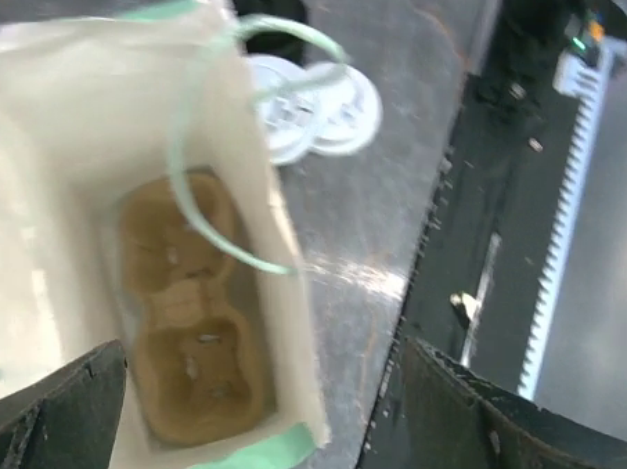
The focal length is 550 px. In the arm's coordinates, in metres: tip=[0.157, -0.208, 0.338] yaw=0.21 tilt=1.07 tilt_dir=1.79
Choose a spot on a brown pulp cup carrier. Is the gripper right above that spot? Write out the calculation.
Brown pulp cup carrier: pixel (205, 393)
Spot straight below the gripper: (271, 373)
Error right in the picture: about -0.056 m
Error up in the picture: about -0.016 m
Picture right, in the arm's axes = (cos(yaw), sin(yaw)) = (cos(0.21), sin(0.21)) = (0.978, 0.208)
Picture up, in the arm's axes = (-sin(yaw), cos(yaw)) = (-0.208, 0.978)
Move = error right * picture right + error up * picture up = -0.056 * (0.978, 0.208) + (-0.016) * (-0.208, 0.978) = (-0.051, -0.027) m
New position = tip + move = (0.157, -0.208) + (-0.051, -0.027) = (0.106, -0.235) m
Distance to move = sqrt((-0.051)^2 + (-0.027)^2) = 0.058 m
Lined up (within 0.02 m)? 0.058 >= 0.02, so no
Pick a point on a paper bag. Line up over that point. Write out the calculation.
Paper bag: pixel (67, 103)
Spot straight below the gripper: (271, 373)
Error right in the picture: about -0.111 m
Error up in the picture: about 0.144 m
Picture right, in the arm's axes = (cos(yaw), sin(yaw)) = (cos(0.21), sin(0.21)) = (0.978, 0.208)
Picture up, in the arm's axes = (-sin(yaw), cos(yaw)) = (-0.208, 0.978)
Move = error right * picture right + error up * picture up = -0.111 * (0.978, 0.208) + 0.144 * (-0.208, 0.978) = (-0.139, 0.118) m
New position = tip + move = (0.157, -0.208) + (-0.139, 0.118) = (0.018, -0.090) m
Distance to move = sqrt((-0.139)^2 + 0.118^2) = 0.182 m
Lined up before moving (within 0.02 m)? 0.182 >= 0.02, so no
